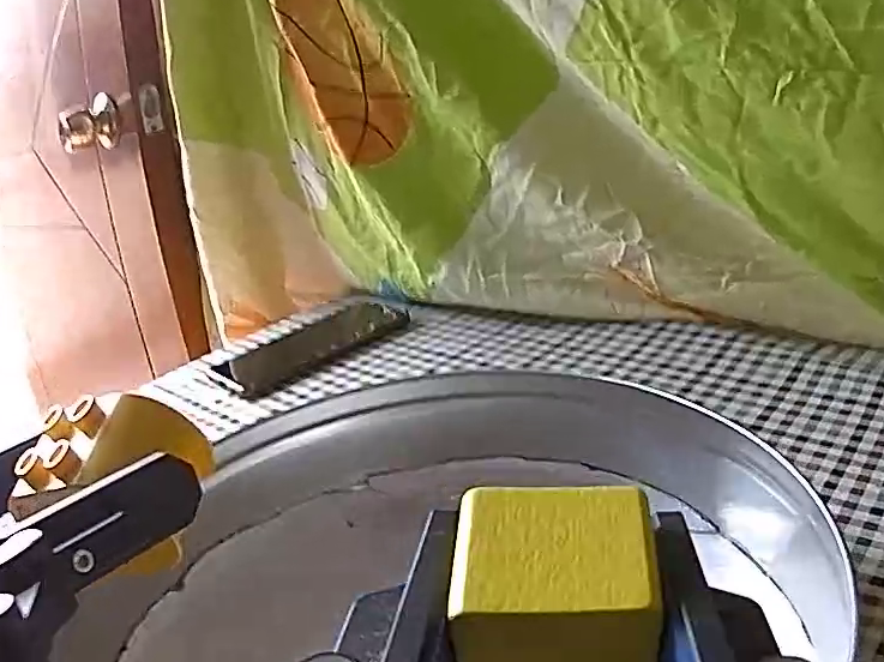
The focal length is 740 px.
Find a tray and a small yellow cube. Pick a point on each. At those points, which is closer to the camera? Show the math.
Tray: at (783, 512), depth ~ 25.5 cm
Small yellow cube: at (553, 602), depth ~ 9.0 cm
Compare the depths: 9.0 < 25.5
Closer: small yellow cube
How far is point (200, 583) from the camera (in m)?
0.283
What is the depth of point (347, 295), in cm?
67.9
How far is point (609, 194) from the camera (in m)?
0.507
